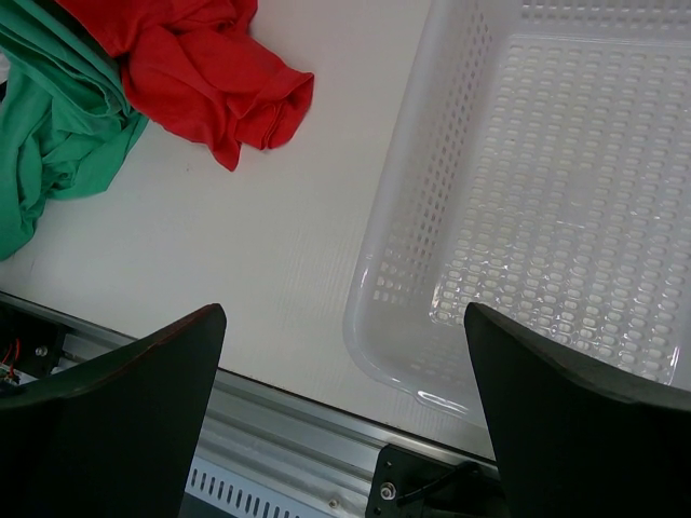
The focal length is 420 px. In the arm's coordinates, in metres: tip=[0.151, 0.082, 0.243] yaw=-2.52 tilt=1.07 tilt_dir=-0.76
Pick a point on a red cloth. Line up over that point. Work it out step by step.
Red cloth: at (202, 80)
Going straight down, the gripper lands at: (432, 322)
Error right in the picture ≈ -0.202 m
Error up in the picture ≈ 0.232 m
Picture right, in the arm's axes = (cos(yaw), sin(yaw)) = (cos(-2.52), sin(-2.52)) = (-0.813, -0.582)
Picture up, in the arm's axes = (-sin(yaw), cos(yaw)) = (0.582, -0.813)
Move = error right × picture right + error up × picture up = -0.202 × (-0.813, -0.582) + 0.232 × (0.582, -0.813) = (0.299, -0.071) m
New position = tip + move = (0.151, 0.082) + (0.299, -0.071) = (0.450, 0.011) m
Length of the move = √(0.299² + (-0.071)²) = 0.307 m
Lined up before moving (within 0.02 m)? 0.307 ≥ 0.02, so no
